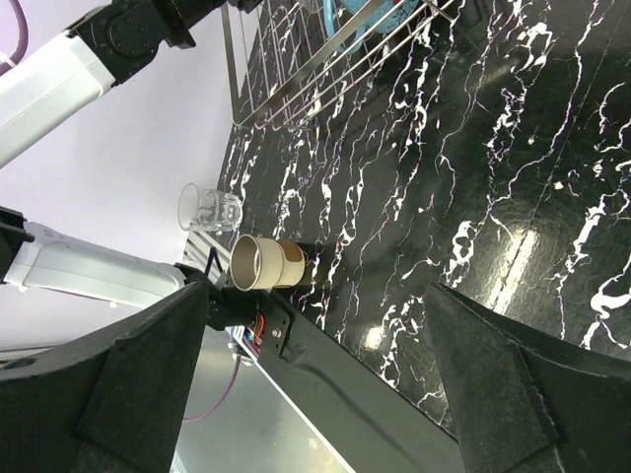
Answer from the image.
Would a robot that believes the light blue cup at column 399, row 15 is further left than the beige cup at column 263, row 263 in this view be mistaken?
yes
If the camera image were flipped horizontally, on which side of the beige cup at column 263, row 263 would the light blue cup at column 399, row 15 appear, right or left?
left
